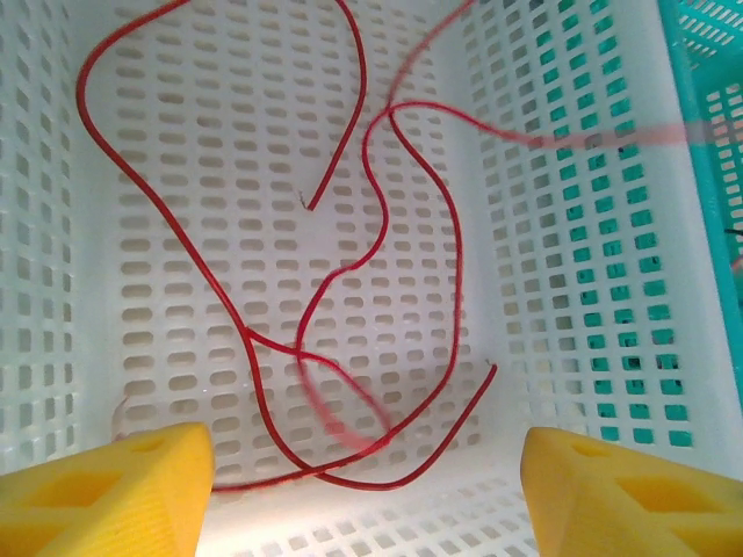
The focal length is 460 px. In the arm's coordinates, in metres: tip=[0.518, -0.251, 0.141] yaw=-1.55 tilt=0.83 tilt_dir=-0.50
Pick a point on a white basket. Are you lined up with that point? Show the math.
White basket: pixel (228, 98)
Where the gripper would land if lowered straight down: (238, 419)
Offset right in the image ~ -0.017 m
Offset up in the image ~ 0.144 m
Image right, in the arm's axes = (cos(yaw), sin(yaw)) = (cos(-1.55), sin(-1.55)) = (0.021, -1.000)
Image up, in the arm's axes = (-sin(yaw), cos(yaw)) = (1.000, 0.021)
Move = offset right * image right + offset up * image up = -0.017 * (0.021, -1.000) + 0.144 * (1.000, 0.021) = (0.144, 0.020) m
Goal = tip + move = (0.518, -0.251) + (0.144, 0.020) = (0.662, -0.231) m
Distance to move = sqrt(0.144**2 + 0.020**2) = 0.145 m
Lined up (within 0.02 m)? 0.145 >= 0.02, so no
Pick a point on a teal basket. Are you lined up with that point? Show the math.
Teal basket: pixel (702, 28)
Where the gripper would land if lowered straight down: (238, 419)
Offset right in the image ~ 0.323 m
Offset up in the image ~ 0.287 m
Image right, in the arm's axes = (cos(yaw), sin(yaw)) = (cos(-1.55), sin(-1.55)) = (0.021, -1.000)
Image up, in the arm's axes = (-sin(yaw), cos(yaw)) = (1.000, 0.021)
Move = offset right * image right + offset up * image up = 0.323 * (0.021, -1.000) + 0.287 * (1.000, 0.021) = (0.294, -0.317) m
Goal = tip + move = (0.518, -0.251) + (0.294, -0.317) = (0.812, -0.568) m
Distance to move = sqrt(0.294**2 + (-0.317)**2) = 0.432 m
Lined up (within 0.02 m)? 0.432 >= 0.02, so no
